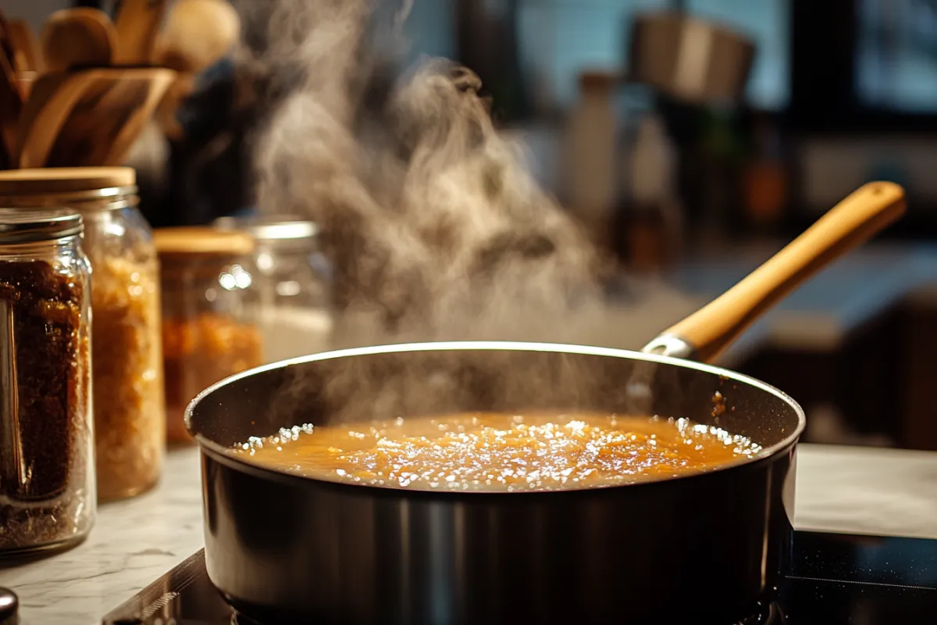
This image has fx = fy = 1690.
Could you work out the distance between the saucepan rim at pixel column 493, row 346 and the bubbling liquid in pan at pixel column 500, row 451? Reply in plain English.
It's about 0.070m.
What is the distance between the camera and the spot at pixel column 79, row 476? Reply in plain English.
Roughly 0.671m.
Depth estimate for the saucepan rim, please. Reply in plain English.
Approximately 0.727m.
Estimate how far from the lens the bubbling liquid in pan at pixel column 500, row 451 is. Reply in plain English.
Approximately 0.670m.
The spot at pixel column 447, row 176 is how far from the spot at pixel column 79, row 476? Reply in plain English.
Roughly 0.368m in a straight line.
